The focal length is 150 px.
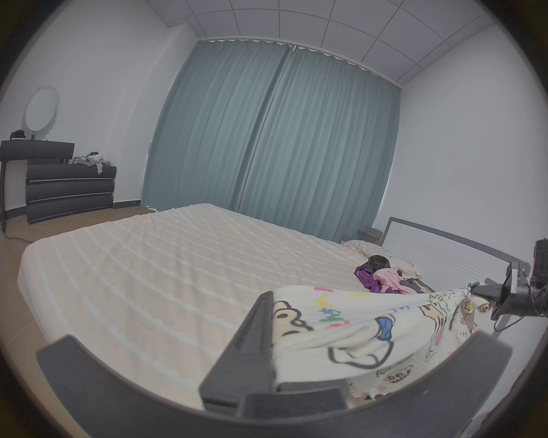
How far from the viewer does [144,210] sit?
169.6 cm

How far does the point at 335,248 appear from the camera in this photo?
118.1cm

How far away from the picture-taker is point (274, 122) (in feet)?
5.051

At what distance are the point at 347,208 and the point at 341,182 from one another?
32.8 centimetres

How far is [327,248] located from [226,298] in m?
0.968

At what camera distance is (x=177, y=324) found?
0.229 metres

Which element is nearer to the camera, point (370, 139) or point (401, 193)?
point (401, 193)

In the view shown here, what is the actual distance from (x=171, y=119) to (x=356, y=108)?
246.1 cm

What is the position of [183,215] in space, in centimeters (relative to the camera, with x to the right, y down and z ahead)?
(-58.6, -2.4, 87.4)

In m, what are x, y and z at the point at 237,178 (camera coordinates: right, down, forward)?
(-0.410, -0.469, 1.664)

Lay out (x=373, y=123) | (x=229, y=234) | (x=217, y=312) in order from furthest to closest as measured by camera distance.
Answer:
(x=373, y=123) > (x=229, y=234) > (x=217, y=312)

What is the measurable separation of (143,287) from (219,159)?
5.408 feet

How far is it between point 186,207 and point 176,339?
1041 mm

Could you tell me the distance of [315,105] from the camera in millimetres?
1482

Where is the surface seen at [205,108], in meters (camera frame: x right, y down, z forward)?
(-0.861, -1.414, 1.514)

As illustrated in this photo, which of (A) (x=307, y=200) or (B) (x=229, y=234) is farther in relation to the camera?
(A) (x=307, y=200)

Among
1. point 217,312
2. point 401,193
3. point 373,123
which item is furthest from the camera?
point 373,123

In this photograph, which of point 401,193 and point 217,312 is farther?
point 401,193

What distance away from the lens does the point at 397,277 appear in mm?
658

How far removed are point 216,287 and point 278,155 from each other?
1549mm

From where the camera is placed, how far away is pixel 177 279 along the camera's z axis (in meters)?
0.354

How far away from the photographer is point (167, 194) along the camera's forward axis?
1719 mm

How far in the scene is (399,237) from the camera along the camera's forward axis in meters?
1.189
